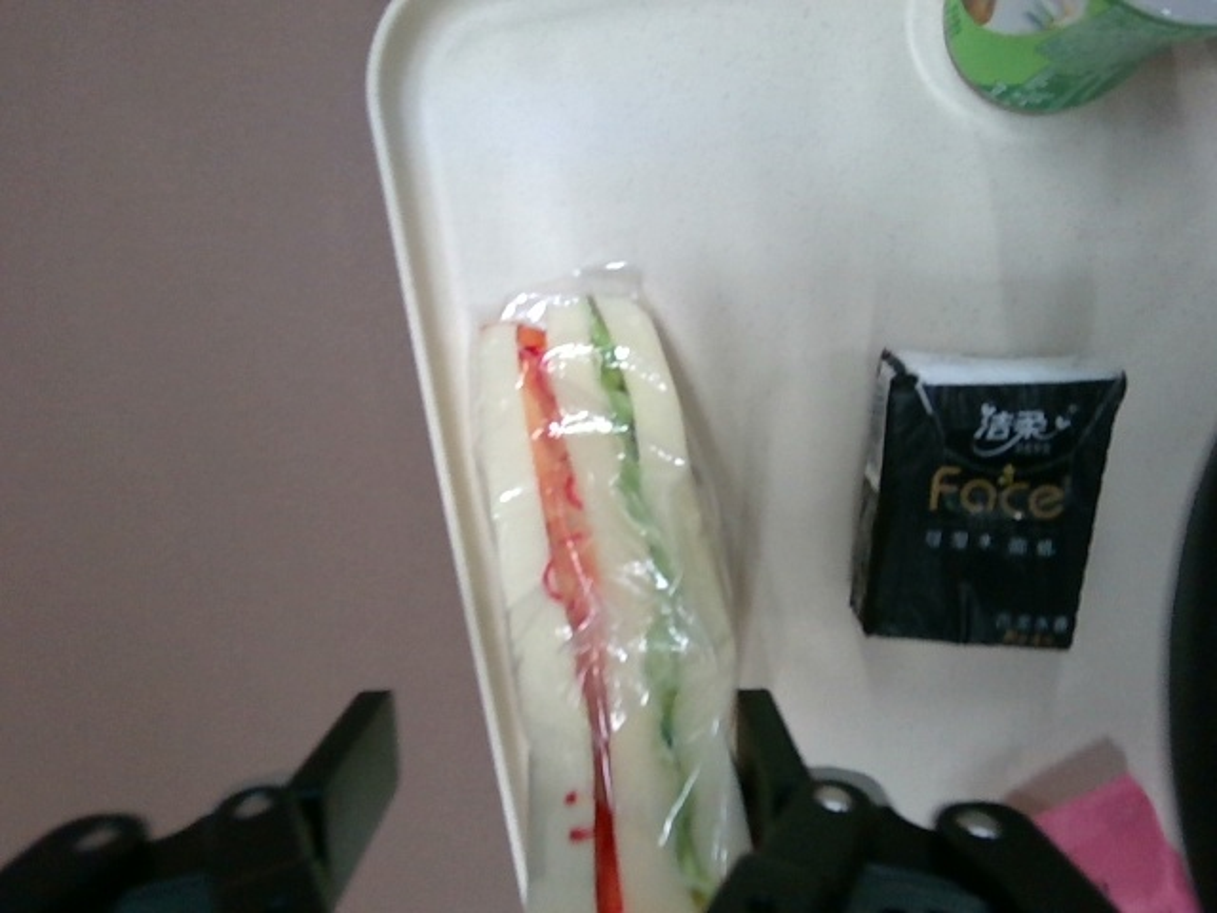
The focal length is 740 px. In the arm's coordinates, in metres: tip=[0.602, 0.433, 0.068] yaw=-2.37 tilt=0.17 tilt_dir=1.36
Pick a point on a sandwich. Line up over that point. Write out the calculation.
Sandwich: pixel (603, 609)
Where the gripper would land: (570, 709)
Offset right in the picture ≈ 0.008 m
Offset up in the picture ≈ 0.024 m
Picture right, in the arm's axes = (cos(yaw), sin(yaw)) = (cos(-2.37), sin(-2.37)) = (-0.717, -0.697)
Picture up, in the arm's axes = (-sin(yaw), cos(yaw)) = (0.697, -0.717)
Move = offset right * picture right + offset up * picture up = 0.008 * (-0.717, -0.697) + 0.024 * (0.697, -0.717) = (0.011, -0.023) m
New position = tip + move = (0.602, 0.433) + (0.011, -0.023) = (0.613, 0.410) m
Distance to move = sqrt(0.011^2 + (-0.023)^2) = 0.025 m
Already lined up (within 0.02 m)? 0.025 >= 0.02, so no
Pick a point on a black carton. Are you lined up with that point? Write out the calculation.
Black carton: pixel (984, 499)
Where the gripper would land: (570, 709)
Offset right in the picture ≈ 0.094 m
Offset up in the picture ≈ 0.035 m
Picture right, in the arm's axes = (cos(yaw), sin(yaw)) = (cos(-2.37), sin(-2.37)) = (-0.717, -0.697)
Picture up, in the arm's axes = (-sin(yaw), cos(yaw)) = (0.697, -0.717)
Move = offset right * picture right + offset up * picture up = 0.094 * (-0.717, -0.697) + 0.035 * (0.697, -0.717) = (-0.043, -0.091) m
New position = tip + move = (0.602, 0.433) + (-0.043, -0.091) = (0.559, 0.342) m
Distance to move = sqrt((-0.043)^2 + (-0.091)^2) = 0.101 m
Lined up (within 0.02 m)? 0.101 >= 0.02, so no
